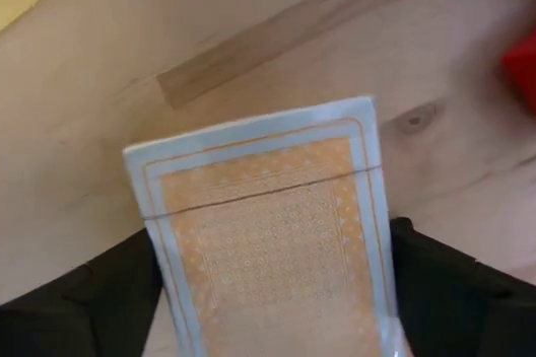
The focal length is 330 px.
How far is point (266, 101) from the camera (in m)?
0.099
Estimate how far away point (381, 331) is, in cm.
9.0
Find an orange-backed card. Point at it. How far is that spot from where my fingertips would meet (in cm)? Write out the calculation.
Where the fingertips would meet: pixel (268, 235), depth ≈ 11.0 cm
Orange-backed card: pixel (259, 189), depth ≈ 8.6 cm
Forward = object depth - fingertip depth = 8.6 - 11.0 = -2.4 cm
Right of the fingertips ≈ -0.5 cm
Down from the fingertips ≈ -1.6 cm
Total distance = √(forward² + right² + down²) = √((-2.4)² + (-0.5)² + (-1.6)²) = 2.9 cm
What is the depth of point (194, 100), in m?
0.099
